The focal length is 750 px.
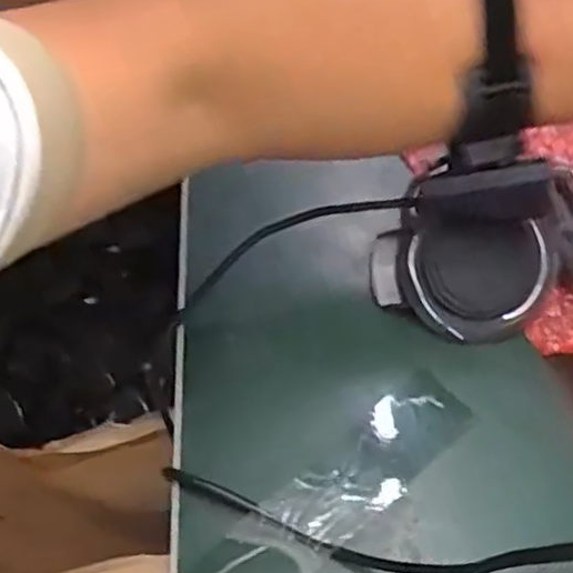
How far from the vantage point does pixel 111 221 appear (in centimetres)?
103.6

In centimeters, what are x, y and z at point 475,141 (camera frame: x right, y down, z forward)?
(9.7, -7.1, 39.2)

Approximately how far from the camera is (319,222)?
43.3 centimetres

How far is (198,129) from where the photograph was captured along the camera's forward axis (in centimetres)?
36.5

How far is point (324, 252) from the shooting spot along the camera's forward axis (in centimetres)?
44.5

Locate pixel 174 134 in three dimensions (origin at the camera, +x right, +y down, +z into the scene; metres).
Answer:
(-0.047, -0.063, 0.359)

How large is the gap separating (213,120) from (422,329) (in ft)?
0.546

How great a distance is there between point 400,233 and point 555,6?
14.0 cm

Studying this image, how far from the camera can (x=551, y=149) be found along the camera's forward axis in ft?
1.631

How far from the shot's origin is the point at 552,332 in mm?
426

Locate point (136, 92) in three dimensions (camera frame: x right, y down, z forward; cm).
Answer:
(-5.9, -7.5, 33.4)

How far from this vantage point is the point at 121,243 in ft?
3.485

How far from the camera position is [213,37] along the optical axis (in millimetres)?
345

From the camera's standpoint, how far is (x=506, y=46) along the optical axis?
348 millimetres
